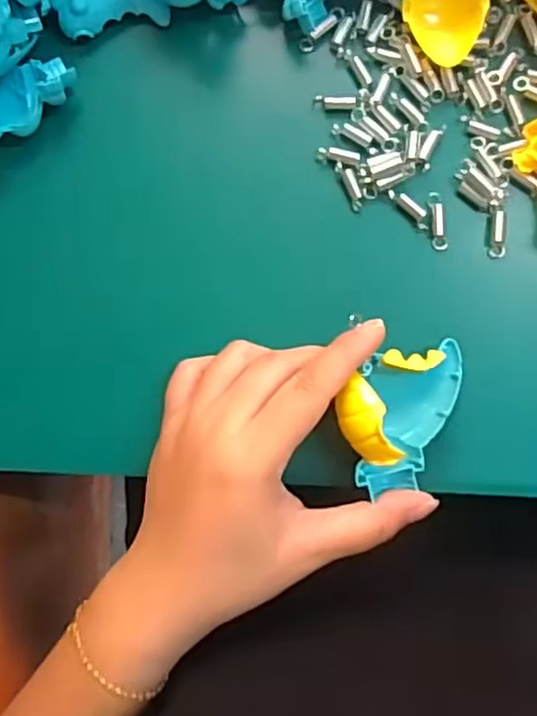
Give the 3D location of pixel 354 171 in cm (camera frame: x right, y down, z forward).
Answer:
(4.4, -9.5, 33.4)

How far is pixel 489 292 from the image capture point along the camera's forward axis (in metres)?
0.341

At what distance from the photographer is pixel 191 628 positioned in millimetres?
301

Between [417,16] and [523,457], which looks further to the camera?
[523,457]

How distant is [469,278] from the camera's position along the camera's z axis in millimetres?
340

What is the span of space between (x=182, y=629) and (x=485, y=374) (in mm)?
189

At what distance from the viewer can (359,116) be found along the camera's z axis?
1.095 ft

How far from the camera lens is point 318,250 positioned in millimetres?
373

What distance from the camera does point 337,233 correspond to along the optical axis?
1.177 feet

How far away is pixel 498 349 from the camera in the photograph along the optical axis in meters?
0.347

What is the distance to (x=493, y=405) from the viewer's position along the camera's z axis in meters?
0.352

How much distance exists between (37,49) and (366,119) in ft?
0.582

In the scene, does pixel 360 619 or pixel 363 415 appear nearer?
pixel 363 415

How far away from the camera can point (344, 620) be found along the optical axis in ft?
1.152

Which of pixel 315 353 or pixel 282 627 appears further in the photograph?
pixel 282 627

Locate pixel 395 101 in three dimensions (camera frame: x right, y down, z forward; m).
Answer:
(0.065, -0.132, 0.334)

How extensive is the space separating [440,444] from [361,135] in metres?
0.164

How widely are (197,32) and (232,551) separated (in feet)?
0.866

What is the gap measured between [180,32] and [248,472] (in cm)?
23.4

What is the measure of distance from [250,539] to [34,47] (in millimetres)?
269

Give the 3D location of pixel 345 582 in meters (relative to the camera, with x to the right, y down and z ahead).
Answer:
(0.038, 0.111, 0.355)
